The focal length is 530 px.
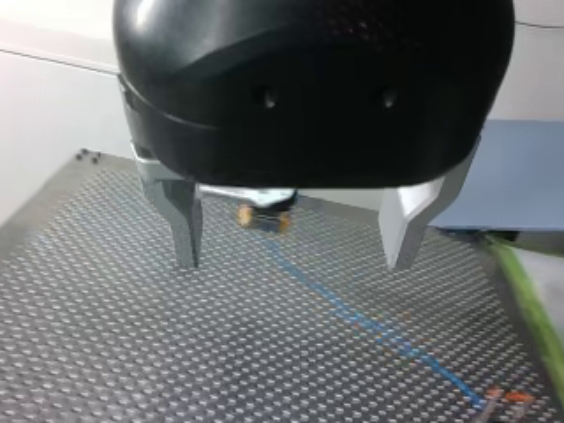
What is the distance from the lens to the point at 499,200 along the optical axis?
1124mm

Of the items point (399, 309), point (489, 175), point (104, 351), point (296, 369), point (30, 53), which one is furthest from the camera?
point (30, 53)

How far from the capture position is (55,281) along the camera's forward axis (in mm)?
688

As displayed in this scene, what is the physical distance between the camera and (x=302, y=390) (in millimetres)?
613

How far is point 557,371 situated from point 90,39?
4.500 feet

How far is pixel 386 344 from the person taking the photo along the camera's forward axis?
718 mm

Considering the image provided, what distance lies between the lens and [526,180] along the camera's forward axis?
3.895 feet

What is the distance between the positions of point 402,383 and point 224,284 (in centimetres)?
27.2

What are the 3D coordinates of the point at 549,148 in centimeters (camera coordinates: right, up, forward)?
(62.5, 14.6, 130.2)

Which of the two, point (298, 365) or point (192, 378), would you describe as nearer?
point (192, 378)

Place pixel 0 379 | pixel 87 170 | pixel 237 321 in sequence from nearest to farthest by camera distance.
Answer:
pixel 0 379 < pixel 237 321 < pixel 87 170

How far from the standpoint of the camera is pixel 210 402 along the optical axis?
568 millimetres

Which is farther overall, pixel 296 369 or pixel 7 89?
pixel 7 89

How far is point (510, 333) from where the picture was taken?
79.9cm

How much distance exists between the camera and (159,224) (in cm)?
86.3

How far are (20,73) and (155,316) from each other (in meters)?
1.170

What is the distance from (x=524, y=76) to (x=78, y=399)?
145.1 centimetres

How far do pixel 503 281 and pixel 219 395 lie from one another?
0.576m

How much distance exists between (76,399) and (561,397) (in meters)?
0.590

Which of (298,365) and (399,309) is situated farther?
(399,309)

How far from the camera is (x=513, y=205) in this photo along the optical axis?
1.107 meters

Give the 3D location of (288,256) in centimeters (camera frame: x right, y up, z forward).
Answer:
(1.0, -7.3, 86.2)

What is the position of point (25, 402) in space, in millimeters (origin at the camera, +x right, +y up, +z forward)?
(-255, -190, 518)
